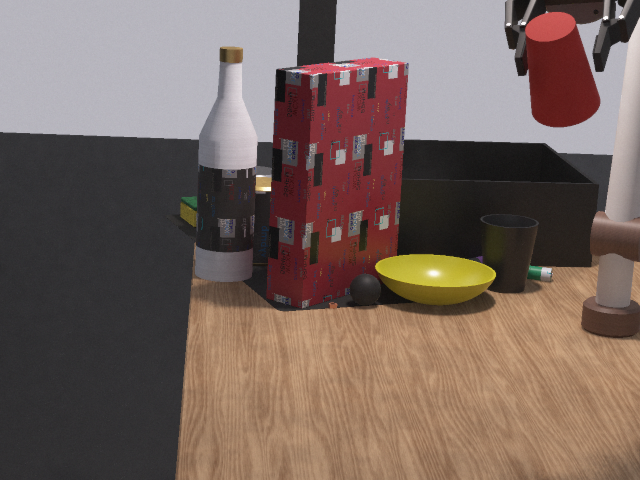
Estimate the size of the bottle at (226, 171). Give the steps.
True size ≈ 30.3 cm
Edges: (223, 281), (231, 47)
Size in the image = sqrt((231 - 223)^2 + (281 - 47)^2) = 234 px
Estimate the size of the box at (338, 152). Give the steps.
True size ≈ 30.2 cm
Edges: (332, 299), (342, 61)
Size in the image = sqrt((342 - 332)^2 + (299 - 61)^2) = 238 px
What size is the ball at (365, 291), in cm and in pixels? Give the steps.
True size ≈ 3.9 cm
Edges: (365, 274), (365, 305)
Size in the image = 305 - 274 = 31 px
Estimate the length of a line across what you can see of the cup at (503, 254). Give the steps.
True size ≈ 6.4 cm
Edges: (482, 254), (531, 254)
Size in the image = 531 - 482 = 49 px
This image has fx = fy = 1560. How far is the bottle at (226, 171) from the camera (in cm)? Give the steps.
Distance from the camera = focal length * true size / size in the image = 1560 * 30.3 / 234 = 202.0 cm
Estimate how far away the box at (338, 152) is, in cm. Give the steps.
Distance from the camera = focal length * true size / size in the image = 1560 * 30.2 / 238 = 197.9 cm
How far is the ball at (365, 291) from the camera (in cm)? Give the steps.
Distance from the camera = focal length * true size / size in the image = 1560 * 3.9 / 31 = 196.3 cm
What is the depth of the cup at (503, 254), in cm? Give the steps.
Distance from the camera = focal length * true size / size in the image = 1560 * 6.4 / 49 = 203.8 cm
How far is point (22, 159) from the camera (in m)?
6.158
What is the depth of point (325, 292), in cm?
196.2
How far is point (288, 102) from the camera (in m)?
1.890
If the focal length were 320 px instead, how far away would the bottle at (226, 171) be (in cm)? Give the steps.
Distance from the camera = focal length * true size / size in the image = 320 * 30.3 / 234 = 41.4 cm
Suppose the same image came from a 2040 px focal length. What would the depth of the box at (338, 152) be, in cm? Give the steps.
Distance from the camera = focal length * true size / size in the image = 2040 * 30.2 / 238 = 258.9 cm
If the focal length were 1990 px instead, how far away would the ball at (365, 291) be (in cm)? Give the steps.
Distance from the camera = focal length * true size / size in the image = 1990 * 3.9 / 31 = 250.4 cm
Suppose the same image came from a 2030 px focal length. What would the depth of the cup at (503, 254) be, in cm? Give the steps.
Distance from the camera = focal length * true size / size in the image = 2030 * 6.4 / 49 = 265.1 cm
